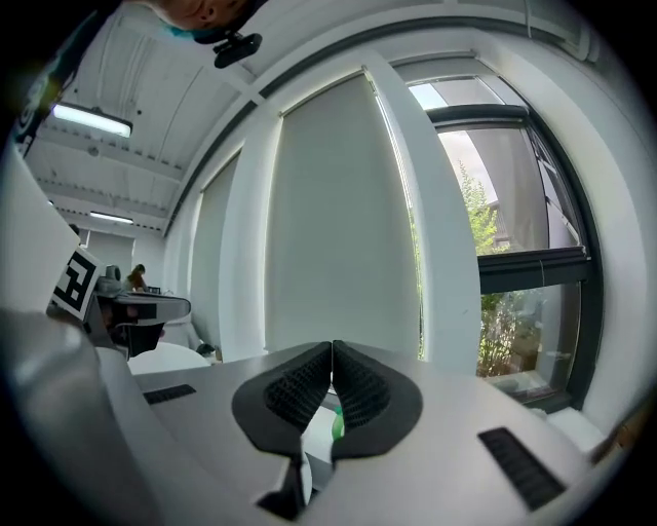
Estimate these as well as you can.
[request] what depth is the surface at [274, 314] at
(Unit: centimeters) Roughly is fine.
[reply] 80
[request] I want the one farther from the camera, the surface at [400, 224] or the surface at [216, 240].
[reply] surface at [216, 240]
[request] Is the surface at [203, 154] nearer to the camera than the surface at [283, 150], or the other way round?
[reply] surface at [283, 150]
[request] Is the surface at [268, 317] more than 200 centimeters from where the picture was taken? Yes or no?
[reply] no
[request] How far are the surface at [400, 224] and the surface at [283, 150] from each other? (Unit: centimeters) Roughly is fine.
[reply] 99
[request] Let me check the distance from the surface at [423, 173] to the surface at [216, 240]. (Unit: centimeters) Roughly is fine.
[reply] 174
[request] Estimate the real-world distance between the surface at [203, 154] and the surface at [268, 317]. (Unit: centimeters) Roughly is fine.
[reply] 226
[request] Estimate the distance from the camera to the surface at [423, 173]. (Unit: centimeters) Roughly is fine.
[reply] 32
